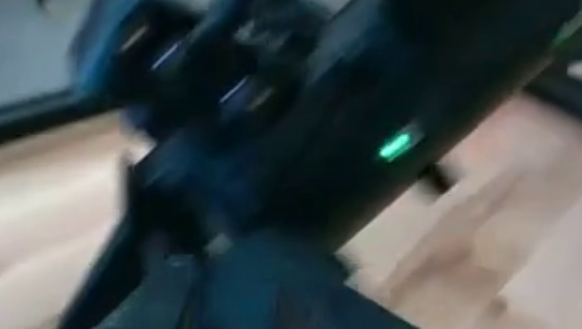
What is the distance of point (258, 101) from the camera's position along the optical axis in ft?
0.524

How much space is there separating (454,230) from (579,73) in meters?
0.370

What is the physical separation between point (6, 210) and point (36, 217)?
1.8 centimetres

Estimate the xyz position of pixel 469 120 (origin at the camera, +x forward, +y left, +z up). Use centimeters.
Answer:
(18.4, -4.9, 1.2)

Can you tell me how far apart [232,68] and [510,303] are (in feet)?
0.958

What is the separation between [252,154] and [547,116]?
541 mm

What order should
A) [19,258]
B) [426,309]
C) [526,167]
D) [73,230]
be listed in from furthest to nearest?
[526,167] > [426,309] > [73,230] > [19,258]

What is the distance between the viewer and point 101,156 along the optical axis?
0.389 meters

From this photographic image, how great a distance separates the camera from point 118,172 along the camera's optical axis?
381 millimetres

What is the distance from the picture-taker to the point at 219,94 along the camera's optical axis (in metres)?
0.158

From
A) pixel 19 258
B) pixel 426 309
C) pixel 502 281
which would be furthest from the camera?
pixel 502 281

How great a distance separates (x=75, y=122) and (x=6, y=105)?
0.161ft

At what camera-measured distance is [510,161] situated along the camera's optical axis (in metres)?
0.541

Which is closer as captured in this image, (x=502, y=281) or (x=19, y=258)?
(x=19, y=258)

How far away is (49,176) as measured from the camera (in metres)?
0.358

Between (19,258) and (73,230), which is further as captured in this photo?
(73,230)

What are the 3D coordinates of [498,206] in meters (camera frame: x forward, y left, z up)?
(0.476, -0.149, -0.031)

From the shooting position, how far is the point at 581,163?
0.572 metres

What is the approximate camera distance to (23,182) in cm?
34.6

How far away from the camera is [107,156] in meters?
0.391

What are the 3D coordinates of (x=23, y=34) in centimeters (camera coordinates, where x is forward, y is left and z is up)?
(223.8, 104.6, 51.2)

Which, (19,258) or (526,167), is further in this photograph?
(526,167)

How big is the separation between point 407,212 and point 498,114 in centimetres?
22.4
